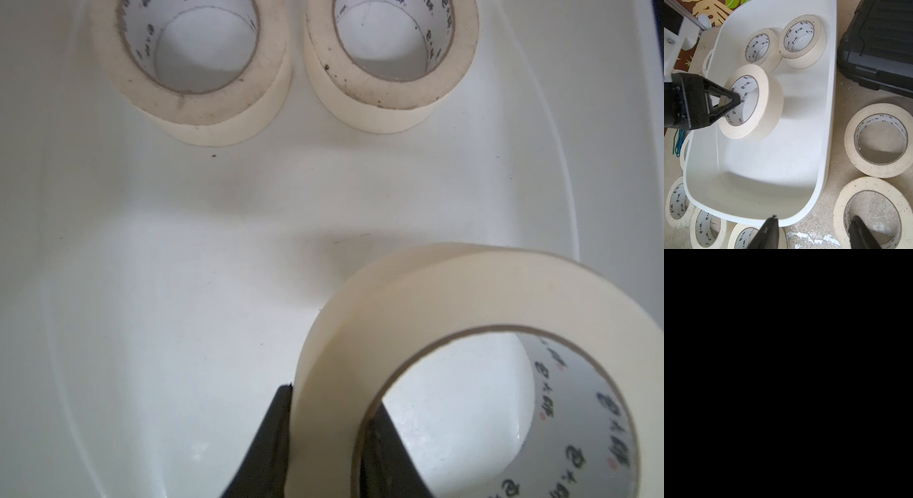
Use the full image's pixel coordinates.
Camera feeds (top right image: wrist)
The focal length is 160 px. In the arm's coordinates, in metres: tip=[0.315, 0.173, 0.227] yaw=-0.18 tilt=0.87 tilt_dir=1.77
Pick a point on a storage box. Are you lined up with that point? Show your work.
Storage box: pixel (756, 179)
Going straight down, the gripper lands at: (861, 204)
Offset right in the image ~ -0.230 m
Offset up in the image ~ 0.041 m
Image right, in the arm's axes = (cos(yaw), sin(yaw)) = (cos(-0.18), sin(-0.18)) = (0.984, -0.179)
Image up, in the arm's axes = (-sin(yaw), cos(yaw)) = (0.179, 0.984)
Move = offset right * image right + offset up * image up = -0.230 * (0.984, -0.179) + 0.041 * (0.179, 0.984) = (-0.219, 0.082) m
New position = tip + move = (0.315, 0.173) + (-0.219, 0.082) = (0.096, 0.255) m
Distance to move = sqrt((-0.219)**2 + 0.082**2) = 0.234 m
Lined up (within 0.02 m)? 0.234 >= 0.02, so no
